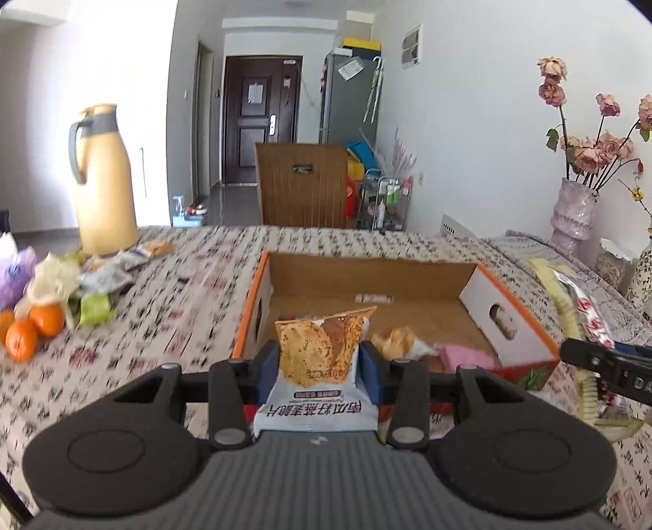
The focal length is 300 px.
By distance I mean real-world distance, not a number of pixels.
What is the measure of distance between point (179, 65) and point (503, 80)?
2745mm

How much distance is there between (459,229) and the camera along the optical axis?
149.0 cm

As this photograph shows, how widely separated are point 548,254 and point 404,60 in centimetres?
213.9

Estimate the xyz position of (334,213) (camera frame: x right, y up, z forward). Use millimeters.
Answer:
(59, 260, 1301)

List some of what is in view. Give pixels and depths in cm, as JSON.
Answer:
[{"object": "yellow thermos jug", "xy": [103, 179], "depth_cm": 46.6}, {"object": "open red cardboard box", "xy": [513, 321], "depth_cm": 33.7}, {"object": "pink packet", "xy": [462, 355], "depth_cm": 31.8}, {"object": "cracker packet", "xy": [322, 359], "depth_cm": 13.5}]

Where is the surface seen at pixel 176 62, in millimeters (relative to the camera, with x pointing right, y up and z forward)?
(-1340, 1958, 2092)

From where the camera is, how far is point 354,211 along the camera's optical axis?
6.757ft

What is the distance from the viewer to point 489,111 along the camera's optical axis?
1123 millimetres

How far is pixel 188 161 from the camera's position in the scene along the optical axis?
3.033 m

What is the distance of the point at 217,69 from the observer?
3505 millimetres

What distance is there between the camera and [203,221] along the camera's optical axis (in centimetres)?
279.2

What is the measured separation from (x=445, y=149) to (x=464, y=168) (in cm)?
25.4

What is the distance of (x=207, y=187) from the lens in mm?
3765

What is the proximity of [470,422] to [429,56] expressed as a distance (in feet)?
7.478

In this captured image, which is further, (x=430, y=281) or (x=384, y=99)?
(x=384, y=99)

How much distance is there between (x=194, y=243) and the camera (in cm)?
60.7

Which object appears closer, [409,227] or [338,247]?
[338,247]

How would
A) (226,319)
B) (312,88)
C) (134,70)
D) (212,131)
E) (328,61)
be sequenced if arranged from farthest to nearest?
(312,88), (212,131), (328,61), (134,70), (226,319)
